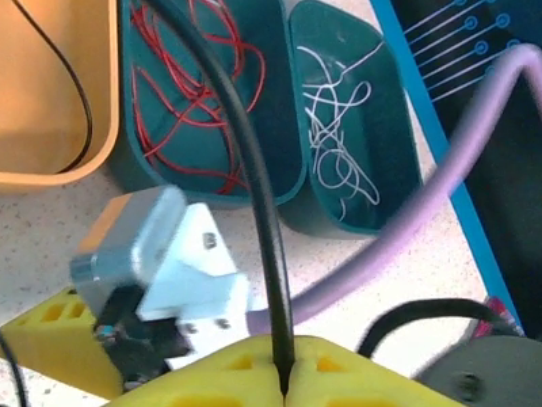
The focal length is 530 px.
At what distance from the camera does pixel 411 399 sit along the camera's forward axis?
0.07 meters

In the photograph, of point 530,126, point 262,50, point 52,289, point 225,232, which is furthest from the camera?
point 530,126

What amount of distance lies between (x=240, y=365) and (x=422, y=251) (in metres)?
0.58

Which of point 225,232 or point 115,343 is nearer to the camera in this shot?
point 115,343

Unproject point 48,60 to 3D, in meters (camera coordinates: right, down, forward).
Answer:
(-0.169, -0.108, 0.395)

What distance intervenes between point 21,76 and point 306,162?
230 millimetres

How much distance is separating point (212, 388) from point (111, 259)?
0.08m

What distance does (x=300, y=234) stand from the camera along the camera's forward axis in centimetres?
51.6

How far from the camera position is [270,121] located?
481 mm

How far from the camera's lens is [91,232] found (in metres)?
0.16

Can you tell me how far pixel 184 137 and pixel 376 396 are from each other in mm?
404

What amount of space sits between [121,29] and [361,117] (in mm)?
322

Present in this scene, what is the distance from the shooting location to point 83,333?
8.54 inches

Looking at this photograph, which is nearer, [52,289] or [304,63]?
[52,289]

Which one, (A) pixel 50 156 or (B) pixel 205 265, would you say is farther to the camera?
(A) pixel 50 156

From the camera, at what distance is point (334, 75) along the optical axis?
606 millimetres

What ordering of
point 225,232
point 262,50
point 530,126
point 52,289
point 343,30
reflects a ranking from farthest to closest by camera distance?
1. point 530,126
2. point 343,30
3. point 262,50
4. point 225,232
5. point 52,289

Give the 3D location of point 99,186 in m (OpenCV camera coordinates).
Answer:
(-0.129, -0.013, 0.399)

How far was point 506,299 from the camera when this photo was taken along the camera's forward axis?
2.432ft

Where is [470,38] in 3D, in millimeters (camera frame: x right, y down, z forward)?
(273, -225, 703)

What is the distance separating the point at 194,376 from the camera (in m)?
0.08

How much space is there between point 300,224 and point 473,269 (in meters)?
0.32

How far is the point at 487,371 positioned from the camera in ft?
0.43
